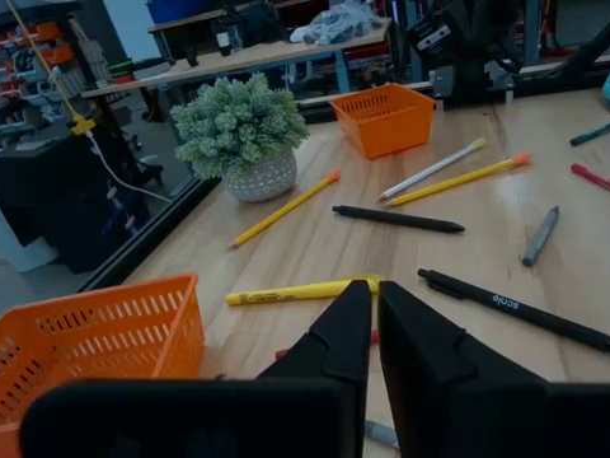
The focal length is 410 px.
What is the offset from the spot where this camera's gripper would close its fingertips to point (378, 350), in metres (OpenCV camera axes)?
(0.029, 0.062, 0.165)

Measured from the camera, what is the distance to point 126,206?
2.438 m

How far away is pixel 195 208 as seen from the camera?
0.551 m

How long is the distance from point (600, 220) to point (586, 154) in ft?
0.448

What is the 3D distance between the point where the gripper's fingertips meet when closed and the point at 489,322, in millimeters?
197

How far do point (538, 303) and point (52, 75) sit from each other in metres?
2.819

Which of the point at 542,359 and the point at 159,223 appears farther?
the point at 159,223

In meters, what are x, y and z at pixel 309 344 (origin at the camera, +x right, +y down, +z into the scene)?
(0.001, 0.020, 0.070)

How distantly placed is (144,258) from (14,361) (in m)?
0.167

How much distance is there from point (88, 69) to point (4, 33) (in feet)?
1.424

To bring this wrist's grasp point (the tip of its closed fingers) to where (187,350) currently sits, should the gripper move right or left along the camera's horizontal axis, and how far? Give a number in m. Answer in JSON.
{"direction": "left", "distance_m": 0.098}

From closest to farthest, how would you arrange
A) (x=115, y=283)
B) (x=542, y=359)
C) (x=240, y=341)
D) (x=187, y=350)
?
(x=542, y=359), (x=187, y=350), (x=240, y=341), (x=115, y=283)

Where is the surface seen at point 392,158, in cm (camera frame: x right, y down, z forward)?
(11.6, -9.3, 53.9)

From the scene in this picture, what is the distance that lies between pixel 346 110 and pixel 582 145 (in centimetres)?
34.0

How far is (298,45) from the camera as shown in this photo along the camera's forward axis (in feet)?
7.781

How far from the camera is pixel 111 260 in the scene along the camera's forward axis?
446 millimetres

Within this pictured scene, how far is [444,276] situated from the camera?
1.004 ft

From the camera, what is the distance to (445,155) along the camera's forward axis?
0.508 m

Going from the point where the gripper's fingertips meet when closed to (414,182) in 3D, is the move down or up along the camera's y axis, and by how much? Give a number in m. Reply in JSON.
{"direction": "up", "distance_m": 0.073}

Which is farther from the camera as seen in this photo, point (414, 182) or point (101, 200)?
point (101, 200)

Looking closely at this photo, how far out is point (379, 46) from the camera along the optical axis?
2565 millimetres

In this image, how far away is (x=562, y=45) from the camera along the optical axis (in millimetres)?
4011

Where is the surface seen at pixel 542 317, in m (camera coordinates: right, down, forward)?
(0.153, 0.057, 0.251)

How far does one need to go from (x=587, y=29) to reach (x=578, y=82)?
15.249 ft

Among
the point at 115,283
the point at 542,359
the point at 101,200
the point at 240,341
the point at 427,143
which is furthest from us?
the point at 101,200

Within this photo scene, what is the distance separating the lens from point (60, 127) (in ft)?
7.811

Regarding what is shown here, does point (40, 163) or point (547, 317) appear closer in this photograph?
point (547, 317)
